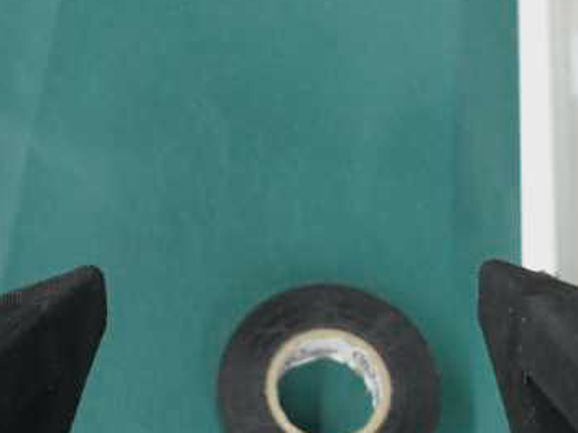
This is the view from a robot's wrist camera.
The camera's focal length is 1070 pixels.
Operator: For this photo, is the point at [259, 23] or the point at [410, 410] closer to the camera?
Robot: the point at [410, 410]
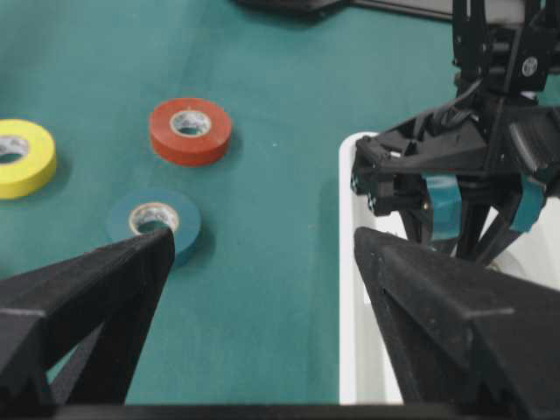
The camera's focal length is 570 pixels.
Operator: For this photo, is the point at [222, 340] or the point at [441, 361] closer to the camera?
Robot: the point at [441, 361]
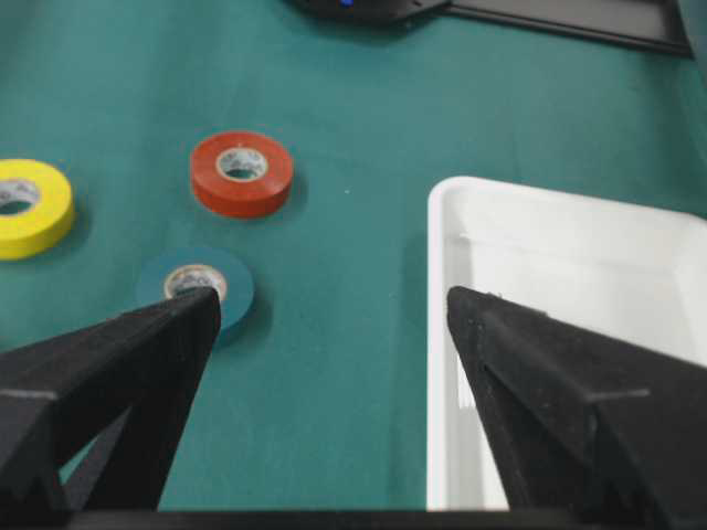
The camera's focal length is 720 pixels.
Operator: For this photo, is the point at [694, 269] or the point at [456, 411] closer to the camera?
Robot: the point at [456, 411]
